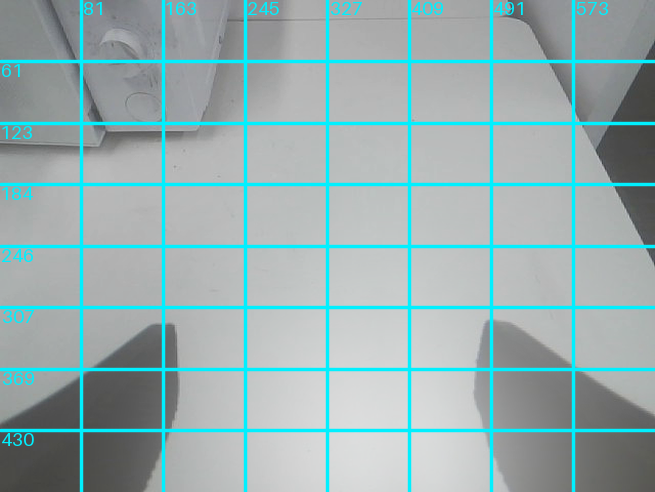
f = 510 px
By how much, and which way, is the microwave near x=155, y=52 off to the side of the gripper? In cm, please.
14.3 centimetres left
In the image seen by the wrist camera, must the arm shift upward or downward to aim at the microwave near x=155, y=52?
up
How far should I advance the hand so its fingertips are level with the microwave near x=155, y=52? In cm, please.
37.6 centimetres
